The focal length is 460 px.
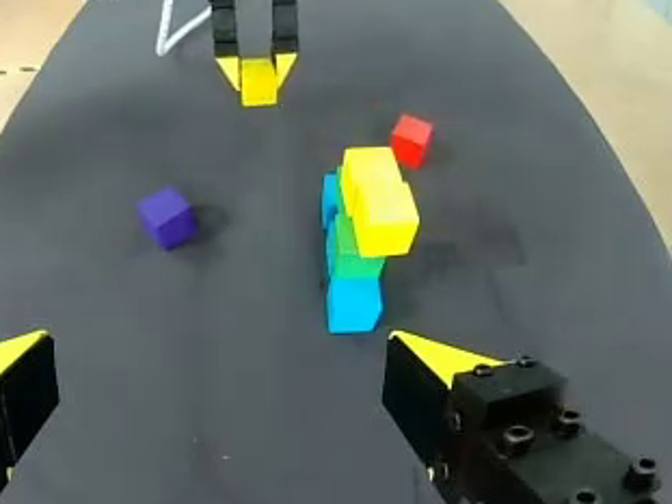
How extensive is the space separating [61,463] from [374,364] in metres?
0.209

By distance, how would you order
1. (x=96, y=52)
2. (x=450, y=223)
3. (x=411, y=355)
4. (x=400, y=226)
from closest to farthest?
(x=411, y=355)
(x=400, y=226)
(x=450, y=223)
(x=96, y=52)

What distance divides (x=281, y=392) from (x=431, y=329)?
109 mm

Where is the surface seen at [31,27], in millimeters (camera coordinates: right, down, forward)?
(-1675, -1239, 1910)

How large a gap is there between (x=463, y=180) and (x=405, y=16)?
1.033 ft

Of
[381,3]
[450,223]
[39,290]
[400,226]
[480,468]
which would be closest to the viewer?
[480,468]

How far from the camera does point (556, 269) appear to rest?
1.142 feet

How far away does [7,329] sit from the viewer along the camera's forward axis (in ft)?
0.884

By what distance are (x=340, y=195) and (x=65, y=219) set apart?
22.7 centimetres

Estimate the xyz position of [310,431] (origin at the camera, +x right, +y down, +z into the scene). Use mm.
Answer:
(-11, 110, 264)

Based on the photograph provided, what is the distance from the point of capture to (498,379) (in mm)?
81

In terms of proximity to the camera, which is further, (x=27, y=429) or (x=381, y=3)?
(x=381, y=3)

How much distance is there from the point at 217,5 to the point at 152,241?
199mm

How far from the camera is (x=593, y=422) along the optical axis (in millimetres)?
274

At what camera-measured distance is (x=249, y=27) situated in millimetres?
528

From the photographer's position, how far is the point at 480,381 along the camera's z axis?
0.080m

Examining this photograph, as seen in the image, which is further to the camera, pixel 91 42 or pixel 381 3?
pixel 381 3

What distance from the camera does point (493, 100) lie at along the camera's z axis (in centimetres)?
47.1

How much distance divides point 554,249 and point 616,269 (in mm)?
69

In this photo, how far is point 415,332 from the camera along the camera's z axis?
31.0cm

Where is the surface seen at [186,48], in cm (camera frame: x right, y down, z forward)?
(-17.4, -24.4, 48.9)

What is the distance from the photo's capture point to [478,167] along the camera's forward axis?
1.338ft

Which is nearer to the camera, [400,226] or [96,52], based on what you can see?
[400,226]
